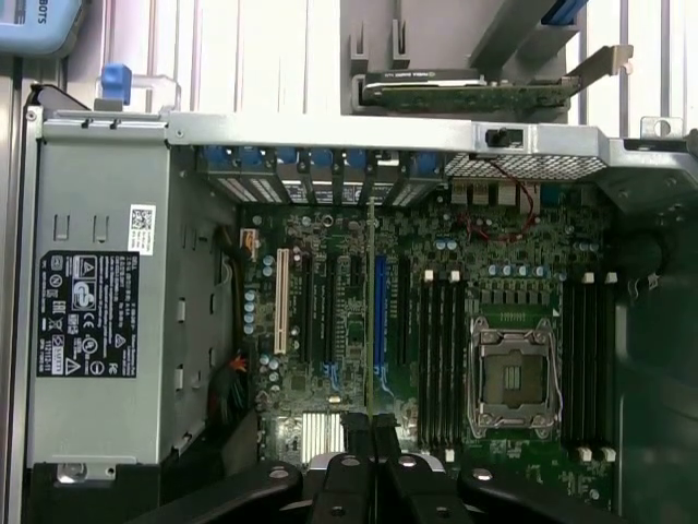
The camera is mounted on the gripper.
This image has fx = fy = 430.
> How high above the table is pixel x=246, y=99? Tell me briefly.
Its height is 0 millimetres.
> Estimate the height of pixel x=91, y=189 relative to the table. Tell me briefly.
Its height is 153 millimetres.
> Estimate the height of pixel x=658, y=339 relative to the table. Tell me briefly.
Its height is 51 millimetres.
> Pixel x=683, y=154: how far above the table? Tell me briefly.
It's 144 millimetres up.
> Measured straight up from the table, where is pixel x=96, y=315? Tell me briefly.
It's 147 millimetres up.
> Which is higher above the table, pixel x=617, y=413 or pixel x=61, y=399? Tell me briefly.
Pixel x=61, y=399 is higher.
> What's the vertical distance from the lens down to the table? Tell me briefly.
The camera is at 369 millimetres.
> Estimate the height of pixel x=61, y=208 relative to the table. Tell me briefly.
It's 152 millimetres up.
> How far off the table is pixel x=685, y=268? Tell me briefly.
It's 82 millimetres up.
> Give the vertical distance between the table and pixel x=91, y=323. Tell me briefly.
It's 147 millimetres up.
